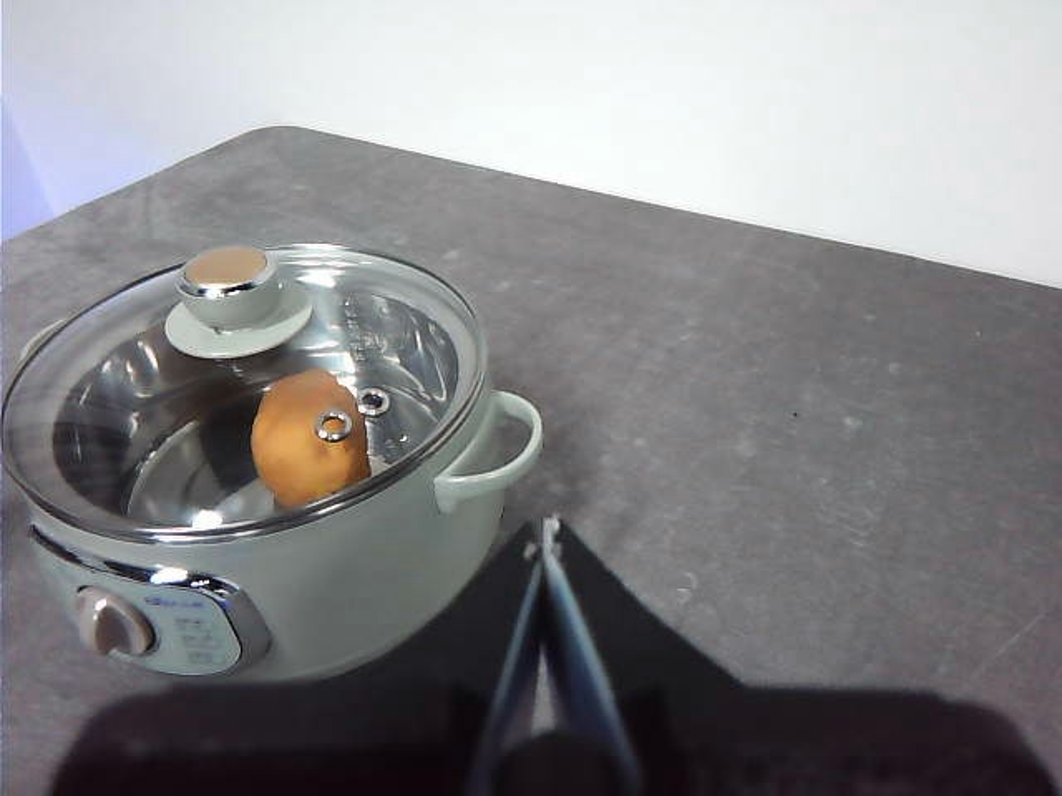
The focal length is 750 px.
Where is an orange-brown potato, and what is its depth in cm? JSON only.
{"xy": [311, 438], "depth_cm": 39.8}
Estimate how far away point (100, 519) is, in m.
0.323
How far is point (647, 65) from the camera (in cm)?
76.5
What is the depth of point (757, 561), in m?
0.461
